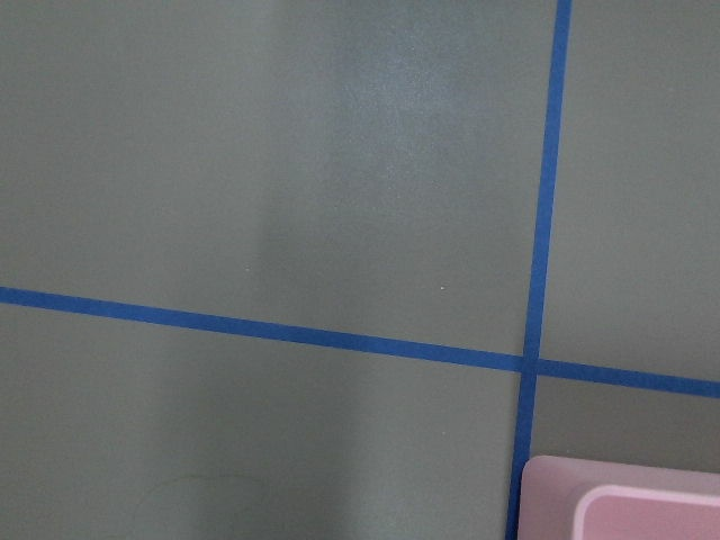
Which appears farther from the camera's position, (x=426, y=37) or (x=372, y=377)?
(x=426, y=37)

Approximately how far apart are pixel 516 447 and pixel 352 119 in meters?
0.232

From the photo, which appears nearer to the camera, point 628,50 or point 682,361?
point 682,361

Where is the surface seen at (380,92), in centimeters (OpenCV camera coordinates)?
(1.3, -11.7, 34.5)

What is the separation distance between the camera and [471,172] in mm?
338

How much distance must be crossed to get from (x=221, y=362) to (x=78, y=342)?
91 mm

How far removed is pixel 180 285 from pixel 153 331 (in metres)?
0.033

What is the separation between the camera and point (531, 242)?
33.2cm

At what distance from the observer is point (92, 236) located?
33.5 centimetres

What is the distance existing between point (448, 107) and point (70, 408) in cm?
30.7

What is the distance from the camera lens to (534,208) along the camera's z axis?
0.335 metres

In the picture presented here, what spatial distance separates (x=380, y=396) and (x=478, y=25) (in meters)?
0.254

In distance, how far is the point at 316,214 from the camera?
335mm

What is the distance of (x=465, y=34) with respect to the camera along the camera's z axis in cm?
35.0

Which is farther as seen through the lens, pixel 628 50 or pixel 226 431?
pixel 628 50

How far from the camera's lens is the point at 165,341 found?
12.84 inches

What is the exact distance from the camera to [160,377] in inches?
12.74

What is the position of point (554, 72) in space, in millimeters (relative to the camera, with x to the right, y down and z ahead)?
(128, -130, 345)

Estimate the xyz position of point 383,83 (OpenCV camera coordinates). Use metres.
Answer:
(0.014, -0.123, 0.346)

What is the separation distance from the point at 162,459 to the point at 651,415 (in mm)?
301

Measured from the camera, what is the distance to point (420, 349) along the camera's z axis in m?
0.325
